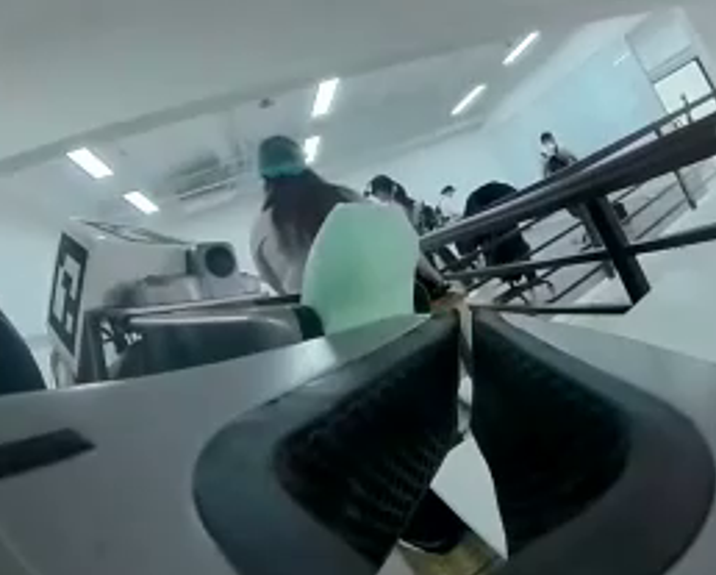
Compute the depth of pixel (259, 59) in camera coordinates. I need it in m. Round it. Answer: 2.99 m
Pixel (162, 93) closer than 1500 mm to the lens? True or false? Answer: False
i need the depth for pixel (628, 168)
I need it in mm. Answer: 951 mm
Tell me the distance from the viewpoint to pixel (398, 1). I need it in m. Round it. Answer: 3.12 m
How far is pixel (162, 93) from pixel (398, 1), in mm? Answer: 2145 mm
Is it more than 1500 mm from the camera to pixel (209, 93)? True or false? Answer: True
